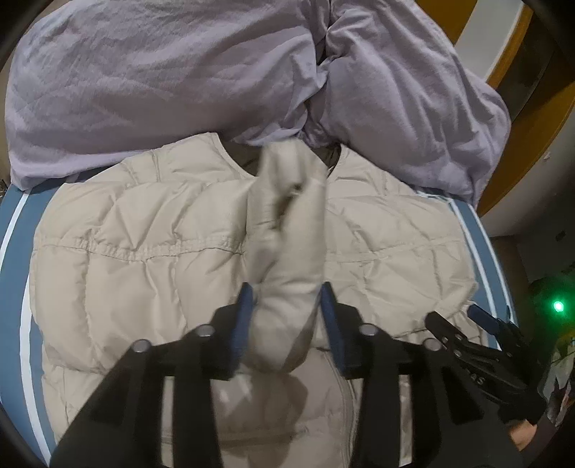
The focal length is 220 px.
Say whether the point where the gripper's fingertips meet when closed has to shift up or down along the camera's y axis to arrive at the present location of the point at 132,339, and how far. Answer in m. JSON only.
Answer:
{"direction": "down", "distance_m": 0.036}

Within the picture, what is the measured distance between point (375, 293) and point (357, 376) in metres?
0.155

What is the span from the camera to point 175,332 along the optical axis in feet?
0.399

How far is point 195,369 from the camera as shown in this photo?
0.184 feet

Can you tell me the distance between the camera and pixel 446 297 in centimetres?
19.4

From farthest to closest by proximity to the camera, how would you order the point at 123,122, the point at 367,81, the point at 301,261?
1. the point at 367,81
2. the point at 123,122
3. the point at 301,261

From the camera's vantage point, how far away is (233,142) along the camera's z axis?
0.291 metres

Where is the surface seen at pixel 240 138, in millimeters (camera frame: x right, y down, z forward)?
(-65, -139, 295)

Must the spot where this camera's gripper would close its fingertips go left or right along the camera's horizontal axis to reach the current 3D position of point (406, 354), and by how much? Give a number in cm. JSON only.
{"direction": "right", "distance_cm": 4.4}

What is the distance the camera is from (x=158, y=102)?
19.9 centimetres

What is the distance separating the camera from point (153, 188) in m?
0.169

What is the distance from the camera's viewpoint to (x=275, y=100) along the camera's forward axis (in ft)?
0.872

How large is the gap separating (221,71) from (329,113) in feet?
0.563

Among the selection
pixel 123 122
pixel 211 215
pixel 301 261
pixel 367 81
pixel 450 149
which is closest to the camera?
pixel 301 261

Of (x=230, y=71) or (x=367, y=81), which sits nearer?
(x=230, y=71)

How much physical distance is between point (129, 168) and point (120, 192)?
7.9 centimetres

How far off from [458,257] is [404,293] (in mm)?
109

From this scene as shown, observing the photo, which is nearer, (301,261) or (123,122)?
(301,261)

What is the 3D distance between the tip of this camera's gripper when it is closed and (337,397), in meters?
0.103

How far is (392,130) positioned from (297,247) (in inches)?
11.40

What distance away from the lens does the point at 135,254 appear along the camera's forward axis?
140 millimetres

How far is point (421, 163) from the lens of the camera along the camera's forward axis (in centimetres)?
34.1

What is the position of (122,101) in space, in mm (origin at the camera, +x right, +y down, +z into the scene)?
(-199, -161, 176)

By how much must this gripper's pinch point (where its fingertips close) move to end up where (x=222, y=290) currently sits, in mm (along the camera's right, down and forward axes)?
(-41, 2, 8)

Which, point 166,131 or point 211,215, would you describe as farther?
point 166,131

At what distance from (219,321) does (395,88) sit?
354mm

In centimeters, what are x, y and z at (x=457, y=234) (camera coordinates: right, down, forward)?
(24.7, 0.1, 24.9)
